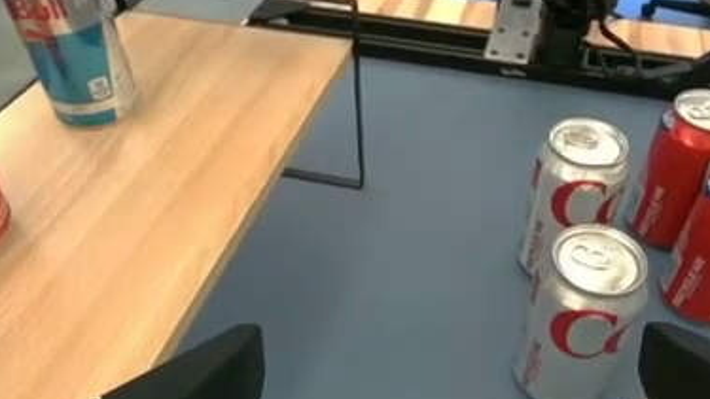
Say the depth of the point at (50, 339). Answer in a sentence.
The camera is separated from the point at (50, 339) by 279 millimeters.

What depth does the camera see the point at (311, 322) at? Answer in a sentence.
The point at (311, 322) is at a depth of 469 millimeters.

I need the actual distance from the point at (50, 339) to the point at (563, 218), not the on-screen one. Answer in a sentence.
distance from the point at (50, 339) to the point at (563, 218) is roughly 326 millimeters

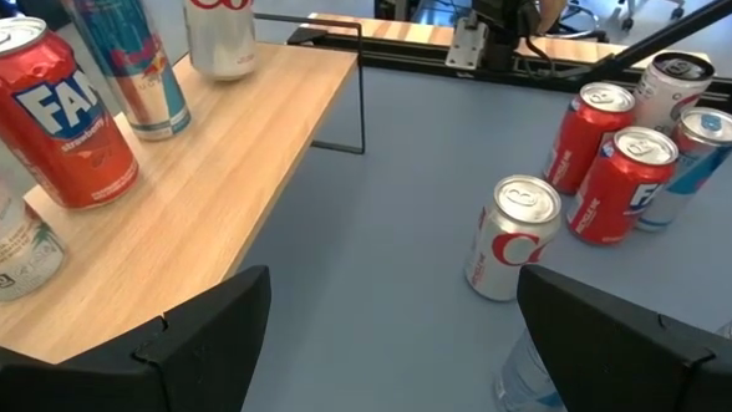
Say the depth of the point at (447, 271). Answer in a sentence.
The camera is separated from the point at (447, 271) by 440 millimeters.

What depth does the camera see the point at (618, 238) at? Answer in a sentence.
The point at (618, 238) is at a depth of 447 millimeters.

I need the actual distance from the point at (225, 203) to the point at (402, 128), not the on-screen one. Answer in a sentence.
distance from the point at (225, 203) to the point at (402, 128) is roughly 360 millimeters

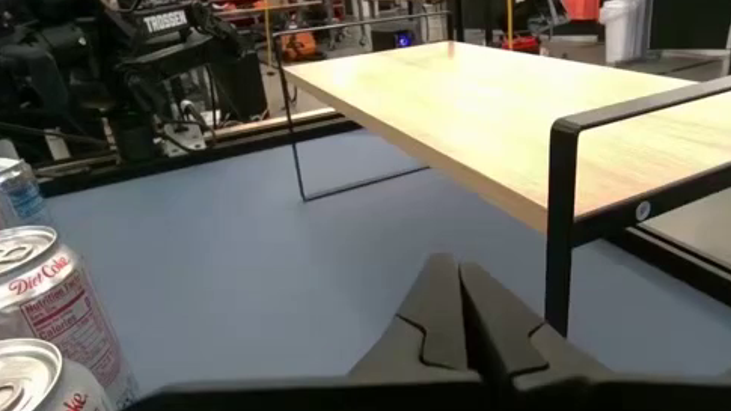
Say the depth of the point at (730, 291). Answer in a sentence.
The camera is separated from the point at (730, 291) by 324 millimeters.

What depth does the camera see the point at (255, 158) at? Answer in a sentence.
The point at (255, 158) is at a depth of 736 millimeters.

I need the actual distance from the point at (255, 158) to the point at (730, 291), not the on-screen one. Answer in a sentence.
distance from the point at (255, 158) to the point at (730, 291) is roughly 605 millimeters

